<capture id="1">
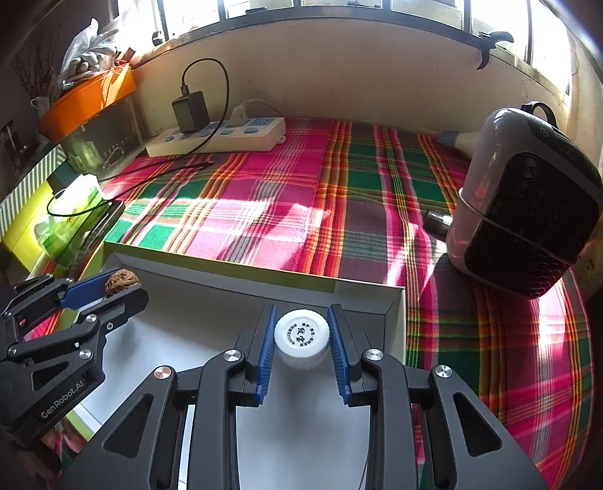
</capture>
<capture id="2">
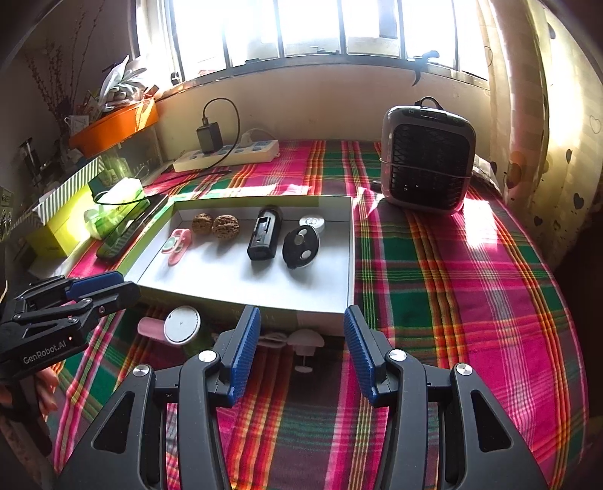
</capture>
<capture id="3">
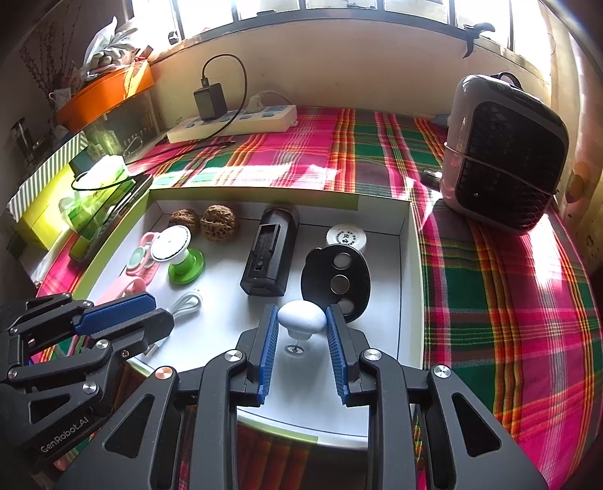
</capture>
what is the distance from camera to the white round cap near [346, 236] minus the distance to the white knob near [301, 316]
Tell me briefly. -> I'd say 3.8 centimetres.
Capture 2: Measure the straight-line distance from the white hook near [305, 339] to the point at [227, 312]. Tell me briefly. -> Close to 6.3 centimetres.
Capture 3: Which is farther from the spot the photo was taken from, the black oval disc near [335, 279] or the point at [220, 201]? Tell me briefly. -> The more distant is the point at [220, 201].
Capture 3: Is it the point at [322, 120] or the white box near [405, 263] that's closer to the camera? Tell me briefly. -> the white box near [405, 263]
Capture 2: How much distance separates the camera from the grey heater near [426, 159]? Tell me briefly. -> It's 21.7 centimetres away.
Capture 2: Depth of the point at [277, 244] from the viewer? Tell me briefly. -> Estimated at 23.9 centimetres.
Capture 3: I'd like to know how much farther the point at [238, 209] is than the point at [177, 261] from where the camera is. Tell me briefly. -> Depth difference is 3.9 centimetres.
